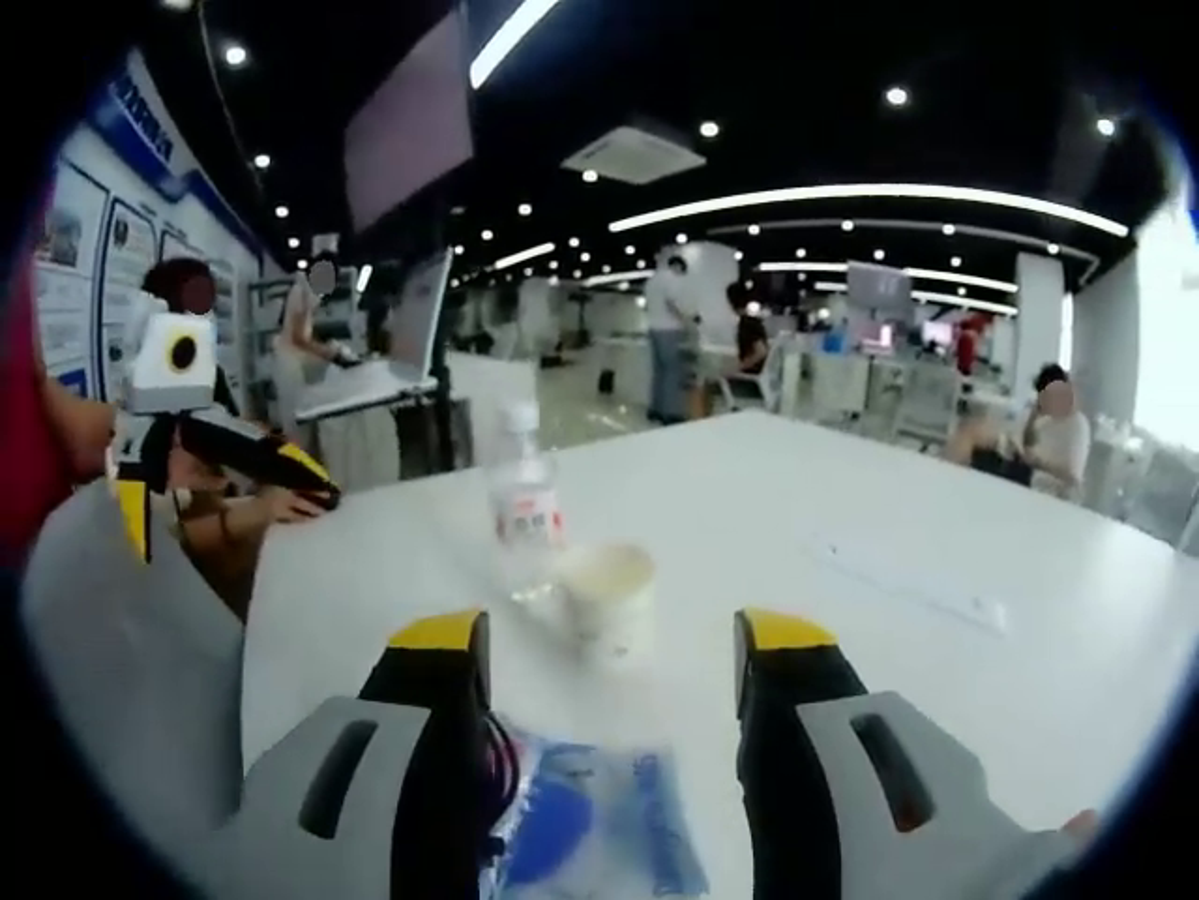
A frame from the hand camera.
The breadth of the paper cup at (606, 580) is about 0.06 m.
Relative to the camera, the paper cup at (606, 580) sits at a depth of 0.26 m.
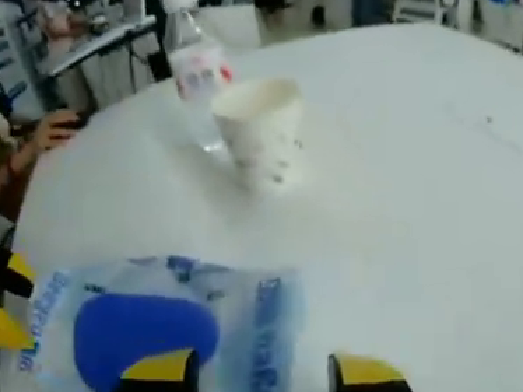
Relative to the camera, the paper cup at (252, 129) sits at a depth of 0.19 m.
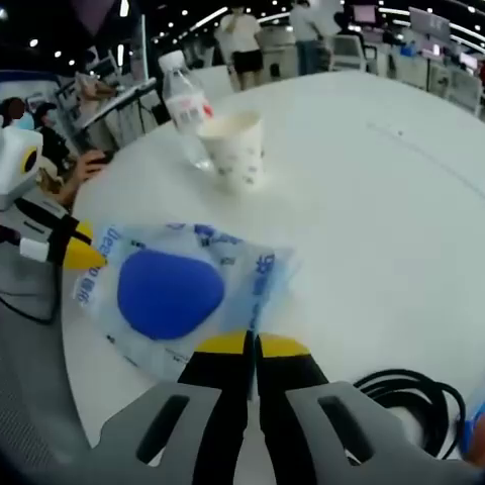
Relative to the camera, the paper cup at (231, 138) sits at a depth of 0.18 m.
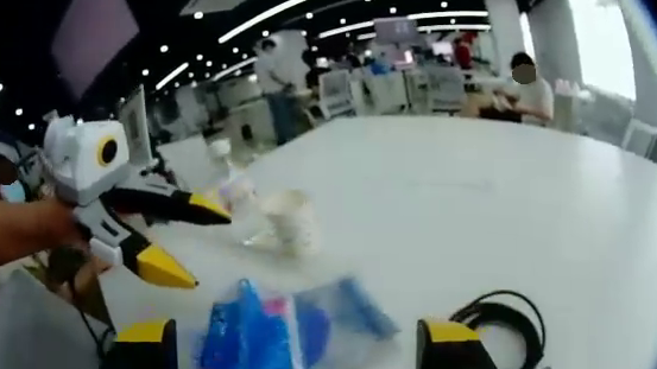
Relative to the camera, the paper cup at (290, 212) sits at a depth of 0.32 m.
